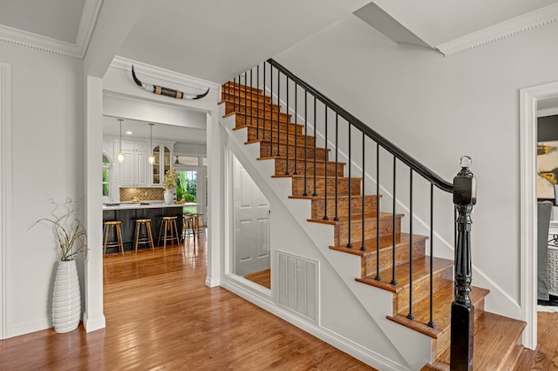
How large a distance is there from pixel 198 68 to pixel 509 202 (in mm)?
3202

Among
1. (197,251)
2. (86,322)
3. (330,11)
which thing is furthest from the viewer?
(197,251)

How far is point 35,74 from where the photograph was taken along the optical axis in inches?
110

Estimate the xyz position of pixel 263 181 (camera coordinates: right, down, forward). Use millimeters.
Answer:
(-170, -38, 3350)

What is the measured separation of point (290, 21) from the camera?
2.31 metres

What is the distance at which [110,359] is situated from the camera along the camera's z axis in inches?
92.4

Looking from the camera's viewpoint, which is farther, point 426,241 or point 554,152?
point 554,152

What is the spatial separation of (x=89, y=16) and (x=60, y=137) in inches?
46.2

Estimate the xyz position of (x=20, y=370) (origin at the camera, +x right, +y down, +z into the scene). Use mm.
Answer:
(-1877, 1346, 2212)

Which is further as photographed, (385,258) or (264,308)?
(264,308)

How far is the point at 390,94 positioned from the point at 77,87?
3.16m

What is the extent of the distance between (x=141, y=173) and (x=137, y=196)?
67cm

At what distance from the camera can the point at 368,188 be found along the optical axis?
349 cm

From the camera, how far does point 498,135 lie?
97.5 inches

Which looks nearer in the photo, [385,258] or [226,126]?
[385,258]

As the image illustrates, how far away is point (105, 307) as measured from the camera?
332 centimetres

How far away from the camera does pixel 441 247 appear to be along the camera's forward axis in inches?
111

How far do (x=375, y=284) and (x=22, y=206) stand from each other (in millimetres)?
3071

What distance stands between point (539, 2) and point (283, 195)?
238 cm

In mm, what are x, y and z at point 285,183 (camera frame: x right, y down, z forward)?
(64, -16, 2934)

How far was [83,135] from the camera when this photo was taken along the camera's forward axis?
3016 mm

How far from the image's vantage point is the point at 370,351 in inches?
89.5

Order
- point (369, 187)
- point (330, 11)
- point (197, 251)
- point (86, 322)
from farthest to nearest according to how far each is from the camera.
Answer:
point (197, 251), point (369, 187), point (86, 322), point (330, 11)
